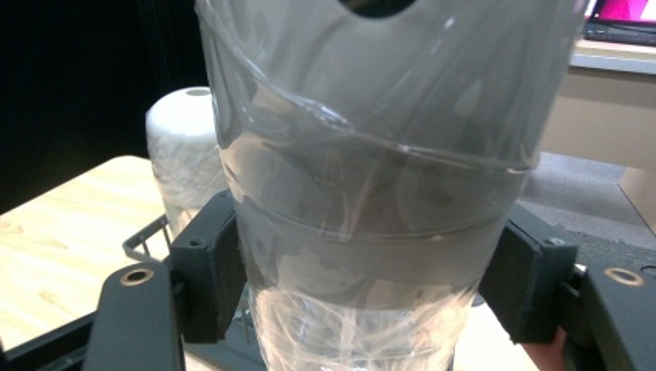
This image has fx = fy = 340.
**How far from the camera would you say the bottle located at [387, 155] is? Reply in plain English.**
The bottle located at [387, 155] has a depth from the camera of 5.0 cm.

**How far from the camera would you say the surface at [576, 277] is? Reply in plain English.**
The surface at [576, 277] has a depth from the camera of 7.1 cm.

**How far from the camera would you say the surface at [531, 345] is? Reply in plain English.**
The surface at [531, 345] has a depth from the camera of 7.7 cm.

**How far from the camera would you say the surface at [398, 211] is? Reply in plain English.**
The surface at [398, 211] has a depth from the camera of 5.5 cm.

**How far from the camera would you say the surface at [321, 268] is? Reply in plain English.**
The surface at [321, 268] has a depth from the camera of 6.2 cm.

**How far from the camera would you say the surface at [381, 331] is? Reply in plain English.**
The surface at [381, 331] has a depth from the camera of 7.0 cm.

